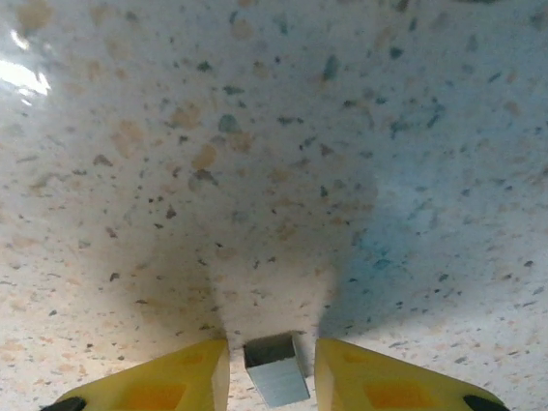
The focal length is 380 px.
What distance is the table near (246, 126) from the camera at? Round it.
about 5 cm
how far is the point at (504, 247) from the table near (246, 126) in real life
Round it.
about 6 cm
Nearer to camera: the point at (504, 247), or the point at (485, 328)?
the point at (504, 247)
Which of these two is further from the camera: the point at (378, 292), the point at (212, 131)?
the point at (378, 292)
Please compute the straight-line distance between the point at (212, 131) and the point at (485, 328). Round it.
about 10 cm
